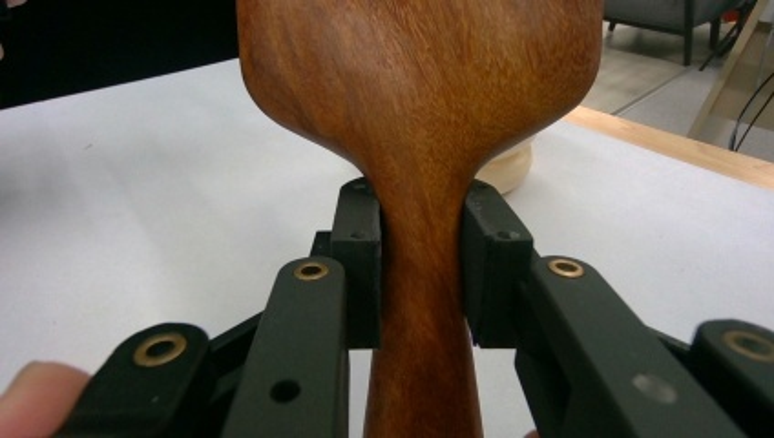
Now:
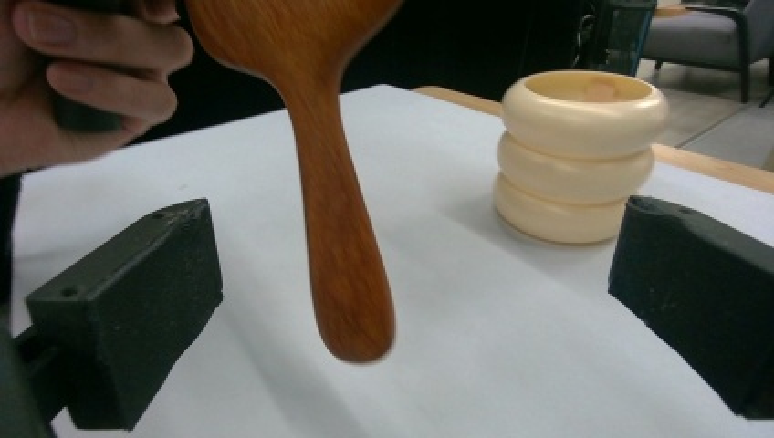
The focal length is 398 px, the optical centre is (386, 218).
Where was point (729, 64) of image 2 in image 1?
[674, 27]
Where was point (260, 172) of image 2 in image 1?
[173, 132]
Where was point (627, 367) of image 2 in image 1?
hidden
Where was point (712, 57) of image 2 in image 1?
[660, 19]
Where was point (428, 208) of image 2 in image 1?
[338, 167]
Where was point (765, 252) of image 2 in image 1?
[492, 197]
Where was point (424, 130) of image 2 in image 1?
hidden
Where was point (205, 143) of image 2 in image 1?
[118, 101]
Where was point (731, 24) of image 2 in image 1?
out of view
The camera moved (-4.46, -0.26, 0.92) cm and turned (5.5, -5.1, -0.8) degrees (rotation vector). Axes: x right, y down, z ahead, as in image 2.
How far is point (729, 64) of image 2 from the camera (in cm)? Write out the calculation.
In image 1: (674, 27)
Lens distortion: small
Without the rotation = (674, 27) rotated by (-5.5, 5.1, 0.8) degrees = (721, 65)
Parallax in x = 721 - 729 = -8 px, too small to triangulate
Depth: about 269.4 cm
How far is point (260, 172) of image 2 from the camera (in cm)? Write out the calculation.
In image 1: (173, 132)
Lens distortion: small
Without the rotation = (173, 132) rotated by (-5.5, 5.1, 0.8) degrees = (220, 171)
Parallax in x = 220 - 260 = -40 px
Pixels from centre = 220 - 386 = -166 px
Depth = (focal length * move right - pixels from centre * move ahead) / parallax = (398 * (-4.46) - (-166) * 0.92) / (-40) = (-1775.08 - (-152.72)) / (-40) = -1622.36 / (-40) = 40.6 cm
